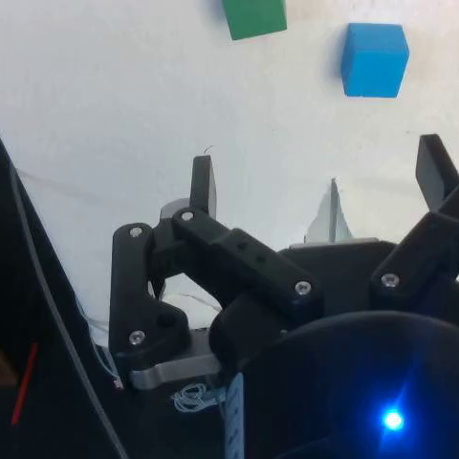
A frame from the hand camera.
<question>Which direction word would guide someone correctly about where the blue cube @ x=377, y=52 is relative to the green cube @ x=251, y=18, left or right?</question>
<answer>right</answer>
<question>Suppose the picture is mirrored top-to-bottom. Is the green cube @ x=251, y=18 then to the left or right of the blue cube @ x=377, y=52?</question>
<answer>left</answer>
